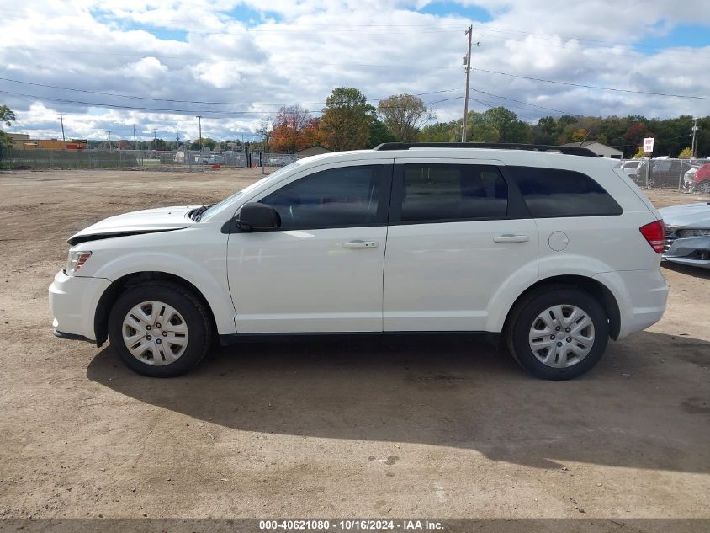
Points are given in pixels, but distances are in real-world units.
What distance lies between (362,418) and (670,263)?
7.83 m

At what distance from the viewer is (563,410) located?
4073 millimetres

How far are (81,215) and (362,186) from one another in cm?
1221

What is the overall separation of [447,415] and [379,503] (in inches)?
45.8

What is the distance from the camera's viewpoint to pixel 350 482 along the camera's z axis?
317 cm

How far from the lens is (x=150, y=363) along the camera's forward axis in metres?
4.51

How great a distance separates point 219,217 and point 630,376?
3.71m

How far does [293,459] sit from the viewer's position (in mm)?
3405

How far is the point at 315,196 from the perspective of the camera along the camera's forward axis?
14.6 feet

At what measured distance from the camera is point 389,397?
14.0 feet

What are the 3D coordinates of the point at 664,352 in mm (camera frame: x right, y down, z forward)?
(2987, 828, 5357)

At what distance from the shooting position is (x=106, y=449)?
3.49 m

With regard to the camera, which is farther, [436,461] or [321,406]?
[321,406]

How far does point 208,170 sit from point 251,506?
56040mm

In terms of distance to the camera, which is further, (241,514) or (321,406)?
(321,406)

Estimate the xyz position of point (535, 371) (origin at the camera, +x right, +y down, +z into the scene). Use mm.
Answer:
(1487, 866, 4569)

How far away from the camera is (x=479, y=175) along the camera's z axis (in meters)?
4.53

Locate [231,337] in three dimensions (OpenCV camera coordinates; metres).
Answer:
(-0.99, 0.57, 4.46)

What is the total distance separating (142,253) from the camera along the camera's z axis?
4361 mm

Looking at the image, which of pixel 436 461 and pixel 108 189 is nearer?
pixel 436 461

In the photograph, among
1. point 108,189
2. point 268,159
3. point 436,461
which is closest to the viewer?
point 436,461

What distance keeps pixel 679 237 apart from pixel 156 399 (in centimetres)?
821

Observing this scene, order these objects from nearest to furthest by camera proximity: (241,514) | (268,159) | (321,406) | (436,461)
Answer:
1. (241,514)
2. (436,461)
3. (321,406)
4. (268,159)
